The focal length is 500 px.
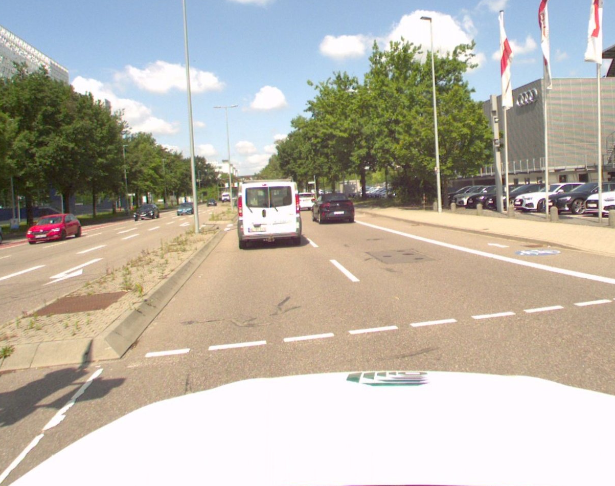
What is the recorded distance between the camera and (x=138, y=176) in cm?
8307

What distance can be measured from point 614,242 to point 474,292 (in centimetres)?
593

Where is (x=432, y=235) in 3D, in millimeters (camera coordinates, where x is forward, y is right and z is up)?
(16242, 4260, 261)

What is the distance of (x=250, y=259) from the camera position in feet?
41.5

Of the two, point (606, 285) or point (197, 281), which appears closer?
point (606, 285)

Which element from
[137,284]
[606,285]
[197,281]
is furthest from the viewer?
[197,281]

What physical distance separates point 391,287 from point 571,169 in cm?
4819

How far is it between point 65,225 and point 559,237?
2658cm

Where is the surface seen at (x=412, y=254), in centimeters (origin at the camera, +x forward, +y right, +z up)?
(1162, 256, -27)

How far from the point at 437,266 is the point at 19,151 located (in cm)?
4384

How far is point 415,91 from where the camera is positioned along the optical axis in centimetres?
3328

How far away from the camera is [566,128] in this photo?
4680 cm

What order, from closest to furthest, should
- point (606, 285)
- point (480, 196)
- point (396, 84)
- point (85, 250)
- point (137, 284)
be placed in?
1. point (606, 285)
2. point (137, 284)
3. point (85, 250)
4. point (480, 196)
5. point (396, 84)

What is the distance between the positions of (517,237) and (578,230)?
5.60 feet

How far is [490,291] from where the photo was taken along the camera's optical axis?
6973 millimetres

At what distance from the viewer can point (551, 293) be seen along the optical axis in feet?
21.2

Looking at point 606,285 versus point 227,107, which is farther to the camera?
point 227,107

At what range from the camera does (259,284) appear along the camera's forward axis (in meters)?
8.92

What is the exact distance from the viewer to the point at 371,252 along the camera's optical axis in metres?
12.6

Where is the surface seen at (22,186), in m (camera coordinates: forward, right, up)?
(52.54, -27.08, 5.70)

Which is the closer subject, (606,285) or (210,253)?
(606,285)

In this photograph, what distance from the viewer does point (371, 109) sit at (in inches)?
1493

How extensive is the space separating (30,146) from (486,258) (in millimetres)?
51670
